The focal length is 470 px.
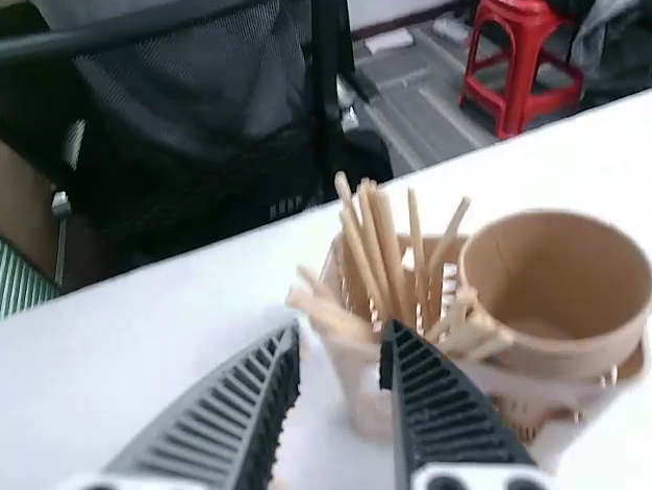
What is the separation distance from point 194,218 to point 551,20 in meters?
1.29

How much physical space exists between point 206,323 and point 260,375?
0.33 m

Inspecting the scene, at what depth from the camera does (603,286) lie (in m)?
0.21

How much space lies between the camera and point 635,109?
52.1 cm

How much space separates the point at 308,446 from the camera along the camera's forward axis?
339 millimetres

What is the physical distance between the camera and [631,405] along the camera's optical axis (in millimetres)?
320

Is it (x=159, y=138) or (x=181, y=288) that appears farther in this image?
(x=159, y=138)

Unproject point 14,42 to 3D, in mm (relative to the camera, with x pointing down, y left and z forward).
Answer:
(-203, 313, 470)

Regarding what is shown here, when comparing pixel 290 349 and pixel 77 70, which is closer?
pixel 290 349

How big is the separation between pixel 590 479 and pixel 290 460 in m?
0.20

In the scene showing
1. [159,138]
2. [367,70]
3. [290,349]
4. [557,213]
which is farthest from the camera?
[367,70]

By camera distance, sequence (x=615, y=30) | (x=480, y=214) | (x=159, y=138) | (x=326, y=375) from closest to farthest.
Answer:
(x=326, y=375)
(x=480, y=214)
(x=159, y=138)
(x=615, y=30)

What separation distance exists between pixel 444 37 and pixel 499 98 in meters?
0.69

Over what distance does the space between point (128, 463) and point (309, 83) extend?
0.69 m

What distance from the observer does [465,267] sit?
215 mm

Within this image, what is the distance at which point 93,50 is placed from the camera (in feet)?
1.63

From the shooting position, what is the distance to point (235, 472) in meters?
0.08

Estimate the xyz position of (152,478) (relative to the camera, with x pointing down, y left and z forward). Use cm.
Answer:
(3.8, 2.8, 7.7)

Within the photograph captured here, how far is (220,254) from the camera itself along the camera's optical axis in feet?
1.57

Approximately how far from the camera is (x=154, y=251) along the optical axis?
2.644 feet

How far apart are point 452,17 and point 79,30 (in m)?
2.22

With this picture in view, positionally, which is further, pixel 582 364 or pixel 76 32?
pixel 76 32

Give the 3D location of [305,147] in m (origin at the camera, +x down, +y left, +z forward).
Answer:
(-0.161, 0.034, 0.778)
